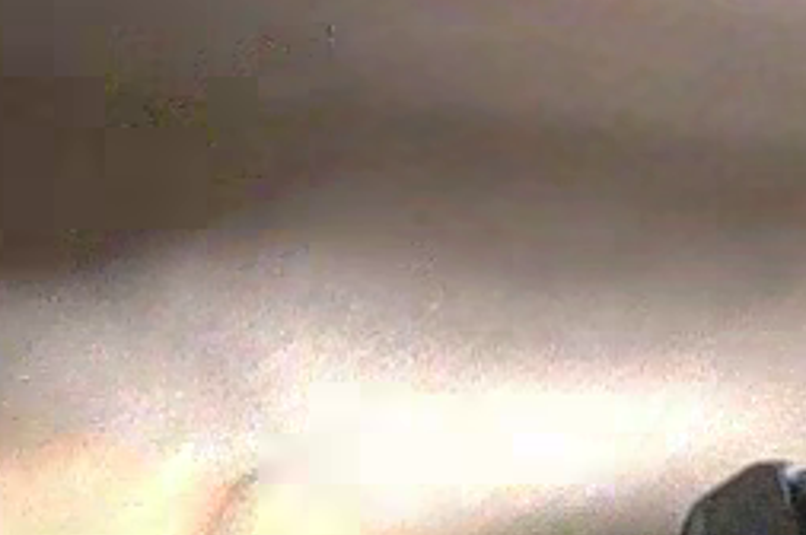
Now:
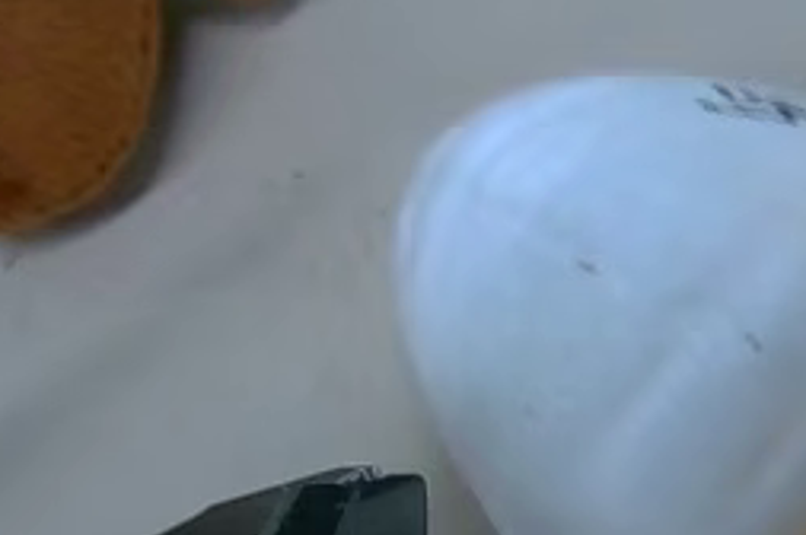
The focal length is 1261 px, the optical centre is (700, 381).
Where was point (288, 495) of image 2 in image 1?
on the gripper
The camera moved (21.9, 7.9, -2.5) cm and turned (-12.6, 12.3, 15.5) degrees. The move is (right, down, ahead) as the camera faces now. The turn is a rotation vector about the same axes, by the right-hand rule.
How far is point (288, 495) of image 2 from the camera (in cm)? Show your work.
In image 1: it moves with the camera, so can't triangulate
Depth: about 8.1 cm
